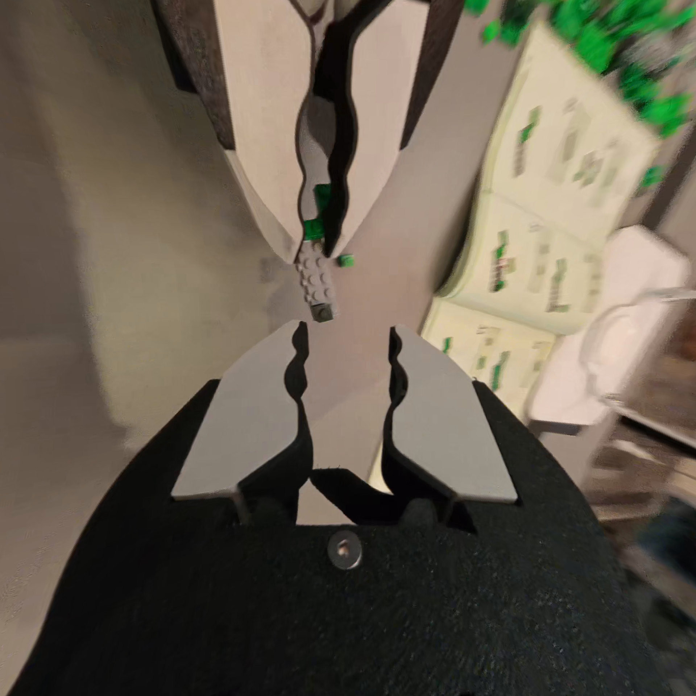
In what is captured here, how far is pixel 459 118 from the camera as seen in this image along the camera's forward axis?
8.04 inches

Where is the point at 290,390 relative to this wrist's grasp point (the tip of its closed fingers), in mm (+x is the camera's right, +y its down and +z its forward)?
(-19, 23, -50)

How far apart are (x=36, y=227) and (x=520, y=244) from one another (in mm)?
311

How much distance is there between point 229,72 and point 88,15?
0.119 meters

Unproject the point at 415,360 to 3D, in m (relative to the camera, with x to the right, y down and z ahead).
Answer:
(0.024, 0.004, 0.102)

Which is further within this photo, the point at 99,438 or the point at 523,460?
the point at 99,438

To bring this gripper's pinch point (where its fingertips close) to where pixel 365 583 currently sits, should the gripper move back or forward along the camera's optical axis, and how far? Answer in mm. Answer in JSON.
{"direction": "back", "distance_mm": 98}

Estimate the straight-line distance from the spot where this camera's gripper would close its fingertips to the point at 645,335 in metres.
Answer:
0.443

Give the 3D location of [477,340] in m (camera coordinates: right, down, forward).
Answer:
(0.123, -0.007, 0.277)

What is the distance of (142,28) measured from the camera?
0.138 meters

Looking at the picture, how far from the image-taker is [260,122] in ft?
0.308

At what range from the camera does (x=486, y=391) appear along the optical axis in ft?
0.291

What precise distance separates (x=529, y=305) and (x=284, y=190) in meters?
0.236

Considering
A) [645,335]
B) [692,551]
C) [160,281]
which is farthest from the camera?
[692,551]

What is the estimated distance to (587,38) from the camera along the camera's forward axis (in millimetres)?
211

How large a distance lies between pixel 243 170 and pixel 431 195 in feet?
0.524

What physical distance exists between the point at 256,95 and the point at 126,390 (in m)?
0.181

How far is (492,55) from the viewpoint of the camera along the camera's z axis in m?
0.198

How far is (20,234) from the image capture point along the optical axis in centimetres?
14.6

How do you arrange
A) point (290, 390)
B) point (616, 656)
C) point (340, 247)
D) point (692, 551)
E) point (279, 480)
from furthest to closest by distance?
point (692, 551), point (340, 247), point (290, 390), point (279, 480), point (616, 656)

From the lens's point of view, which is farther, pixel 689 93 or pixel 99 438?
pixel 689 93

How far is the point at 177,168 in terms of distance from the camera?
0.524ft

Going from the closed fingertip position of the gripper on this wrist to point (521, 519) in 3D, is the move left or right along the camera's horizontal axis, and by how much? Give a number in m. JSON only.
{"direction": "right", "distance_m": 0.034}

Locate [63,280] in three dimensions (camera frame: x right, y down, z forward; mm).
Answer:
(-153, -36, 157)

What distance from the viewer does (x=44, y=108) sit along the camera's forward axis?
136 mm

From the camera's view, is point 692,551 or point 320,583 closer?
point 320,583

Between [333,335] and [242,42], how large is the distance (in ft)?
0.538
